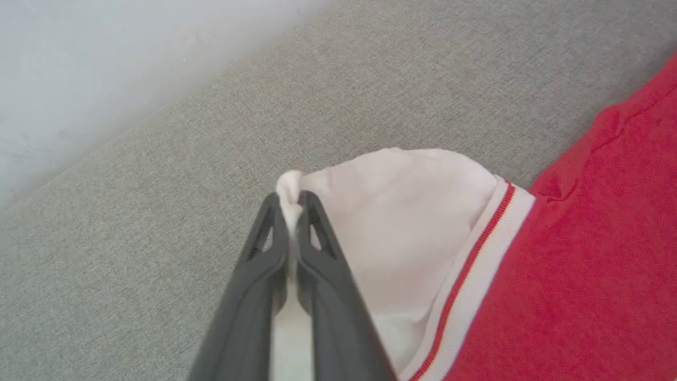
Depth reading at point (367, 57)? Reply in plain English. Point (367, 57) lies at roughly 261 mm from the camera.
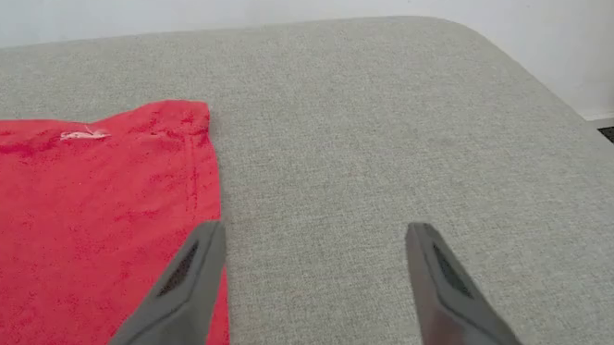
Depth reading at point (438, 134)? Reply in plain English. Point (438, 134) lies at roughly 300 mm from the camera.
